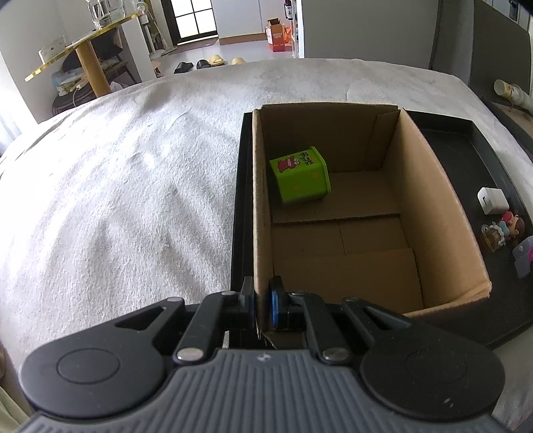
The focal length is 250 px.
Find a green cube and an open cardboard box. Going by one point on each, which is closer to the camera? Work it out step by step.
Green cube: pixel (300, 176), depth ≈ 21.1 cm
Open cardboard box: pixel (433, 200), depth ≈ 16.5 cm
Depths: 16.5 < 21.1
Closer: open cardboard box
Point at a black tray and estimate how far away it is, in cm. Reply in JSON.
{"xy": [460, 133], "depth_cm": 30.8}
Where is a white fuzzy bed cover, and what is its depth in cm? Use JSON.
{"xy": [117, 167], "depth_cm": 36.2}
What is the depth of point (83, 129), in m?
0.502
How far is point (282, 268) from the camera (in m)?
0.212
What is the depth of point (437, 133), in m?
0.313
